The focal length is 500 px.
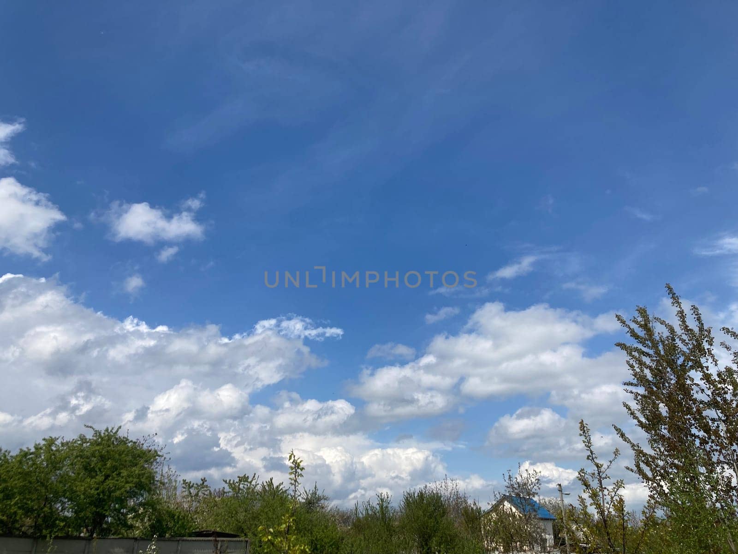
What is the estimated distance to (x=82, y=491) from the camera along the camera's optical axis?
25734 mm

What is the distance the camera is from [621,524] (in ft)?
33.4

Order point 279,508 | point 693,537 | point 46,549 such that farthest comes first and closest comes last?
point 279,508
point 46,549
point 693,537

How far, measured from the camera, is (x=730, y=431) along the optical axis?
14609 millimetres

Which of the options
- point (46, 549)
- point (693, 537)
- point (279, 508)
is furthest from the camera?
point (279, 508)

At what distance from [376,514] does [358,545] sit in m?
4.36

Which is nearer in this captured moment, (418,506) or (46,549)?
(46,549)

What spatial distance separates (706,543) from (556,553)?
26441 millimetres

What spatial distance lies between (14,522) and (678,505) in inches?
1129

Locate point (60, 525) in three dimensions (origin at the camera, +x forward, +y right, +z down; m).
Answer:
(24.59, -15.26, 12.28)

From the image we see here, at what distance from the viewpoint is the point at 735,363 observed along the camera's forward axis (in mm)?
15773

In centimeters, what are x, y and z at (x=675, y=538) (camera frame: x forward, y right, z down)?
(1176, 725, 617)

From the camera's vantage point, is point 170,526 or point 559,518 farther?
point 170,526

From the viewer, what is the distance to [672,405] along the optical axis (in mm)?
16156

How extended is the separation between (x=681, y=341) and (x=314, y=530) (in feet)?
69.1

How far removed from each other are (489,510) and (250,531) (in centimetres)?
1664

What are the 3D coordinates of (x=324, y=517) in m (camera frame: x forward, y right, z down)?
(31.19, -2.79, 15.05)

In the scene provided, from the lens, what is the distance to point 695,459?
48.0 feet

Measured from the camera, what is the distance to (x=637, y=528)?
670 inches

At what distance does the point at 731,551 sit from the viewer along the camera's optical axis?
454 inches

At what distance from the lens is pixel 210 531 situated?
25844mm

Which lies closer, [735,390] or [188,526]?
[735,390]

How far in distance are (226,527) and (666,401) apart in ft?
90.6
